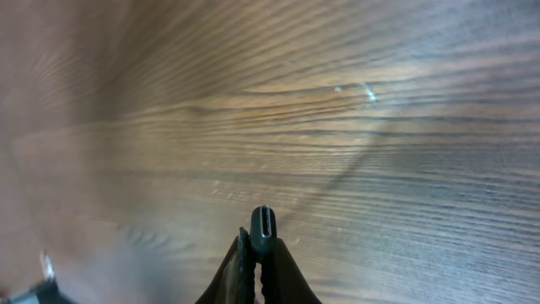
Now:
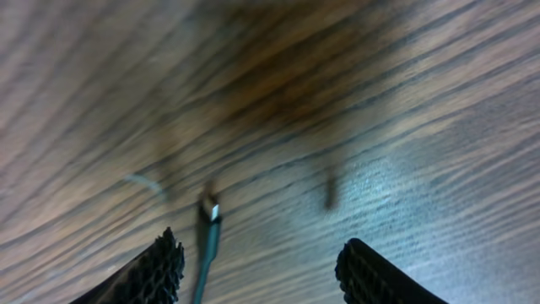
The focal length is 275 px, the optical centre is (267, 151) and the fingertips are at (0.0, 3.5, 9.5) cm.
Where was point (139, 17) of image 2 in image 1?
out of view
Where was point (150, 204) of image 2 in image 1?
[360, 106]
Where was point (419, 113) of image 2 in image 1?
out of view
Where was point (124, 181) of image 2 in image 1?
[356, 84]
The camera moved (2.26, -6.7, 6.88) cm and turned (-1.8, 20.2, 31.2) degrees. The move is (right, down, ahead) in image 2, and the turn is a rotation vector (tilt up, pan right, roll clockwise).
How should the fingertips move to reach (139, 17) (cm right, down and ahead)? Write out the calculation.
Match in image 1: out of view, so can't triangulate
Estimated depth ≈ 8.4 cm
Right of the camera = (x - centre x) × depth / focal length = (139 - 267) × 8.4 / 275 = -3.9 cm
Down from the camera = (y - centre y) × depth / focal length = (17 - 151) × 8.4 / 275 = -4.1 cm
Offset = (right, down, depth) - fingertips = (-3.9, -4.1, 8.4) - (0.0, 3.5, 9.5) = (-3.9, -7.6, -1.1) cm
Would closing now pinch that exact spot? no
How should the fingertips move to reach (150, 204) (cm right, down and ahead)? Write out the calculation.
Match in image 1: (360, 106)
Lens distortion: small
Corrected for the turn = (360, 106) rotated by (1.8, -20.2, -31.2) degrees = (227, 84)
Parallax in y = 84 - 204 = -120 px
Pixels from centre = 84 - 151 = -67 px
Depth = (focal length × move down - pixels from centre × move ahead) / parallax = (275 × (-6.7) - (-67) × 6.88) / (-120) = (-1842.5 - (-460.96)) / (-120) = -1381.54 / (-120) = 11.5 cm
Right of the camera = (x - centre x) × depth / focal length = (150 - 267) × 11.5 / 275 = -4.9 cm
Down from the camera = (y - centre y) × depth / focal length = (204 - 151) × 11.5 / 275 = 2.2 cm
Offset = (right, down, depth) - fingertips = (-4.9, 2.2, 11.5) - (0.0, 3.5, 9.5) = (-4.9, -1.3, 2.0) cm
Would closing now pinch that exact spot? no
